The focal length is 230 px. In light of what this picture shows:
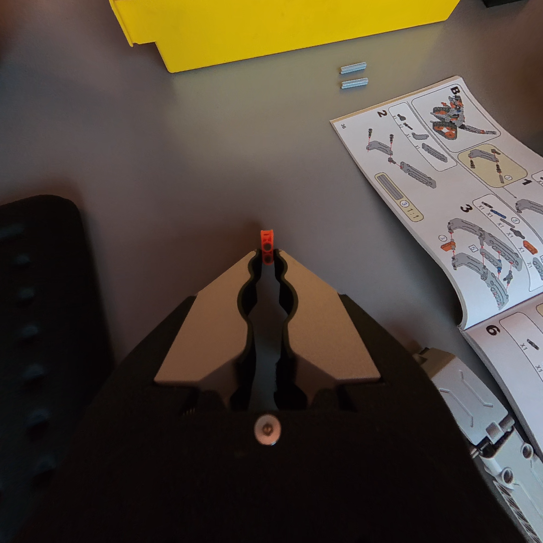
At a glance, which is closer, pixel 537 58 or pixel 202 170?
pixel 202 170

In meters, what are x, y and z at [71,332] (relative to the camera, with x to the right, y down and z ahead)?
(-0.111, 0.033, 0.126)

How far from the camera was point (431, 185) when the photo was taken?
0.17 metres

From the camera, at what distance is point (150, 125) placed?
0.596 ft

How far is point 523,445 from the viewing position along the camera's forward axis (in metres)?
0.11

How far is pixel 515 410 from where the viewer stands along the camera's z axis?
0.13 metres

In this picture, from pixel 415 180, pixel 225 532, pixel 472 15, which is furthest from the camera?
pixel 472 15

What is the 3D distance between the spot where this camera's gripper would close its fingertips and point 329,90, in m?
0.16

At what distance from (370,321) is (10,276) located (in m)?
0.19

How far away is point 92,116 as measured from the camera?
0.18 meters

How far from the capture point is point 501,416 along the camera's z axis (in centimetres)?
11.2

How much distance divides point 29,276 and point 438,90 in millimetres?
327

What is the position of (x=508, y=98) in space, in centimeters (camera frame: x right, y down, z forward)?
(20.3, -14.8, 19.5)

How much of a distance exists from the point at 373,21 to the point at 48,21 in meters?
0.29

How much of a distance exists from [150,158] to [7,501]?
0.670 ft

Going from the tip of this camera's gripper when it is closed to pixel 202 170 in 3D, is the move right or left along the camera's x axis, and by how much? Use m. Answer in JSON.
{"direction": "left", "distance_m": 0.051}

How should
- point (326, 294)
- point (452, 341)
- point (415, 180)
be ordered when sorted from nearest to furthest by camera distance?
point (326, 294) < point (452, 341) < point (415, 180)

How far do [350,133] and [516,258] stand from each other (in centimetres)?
14.1

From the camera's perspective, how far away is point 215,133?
0.594 ft

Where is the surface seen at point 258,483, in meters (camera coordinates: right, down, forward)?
(-0.002, 0.040, 0.043)

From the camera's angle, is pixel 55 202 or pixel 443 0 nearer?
pixel 55 202

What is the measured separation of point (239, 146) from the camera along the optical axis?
0.587 feet

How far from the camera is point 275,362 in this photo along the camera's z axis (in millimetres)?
140

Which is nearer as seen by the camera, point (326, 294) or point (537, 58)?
point (326, 294)

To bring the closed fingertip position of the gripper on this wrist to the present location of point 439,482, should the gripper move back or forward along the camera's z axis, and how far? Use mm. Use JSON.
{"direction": "back", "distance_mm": 110}

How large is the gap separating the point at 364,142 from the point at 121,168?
0.617ft

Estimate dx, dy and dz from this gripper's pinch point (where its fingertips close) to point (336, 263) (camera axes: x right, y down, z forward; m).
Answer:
(0.046, 0.007, 0.003)
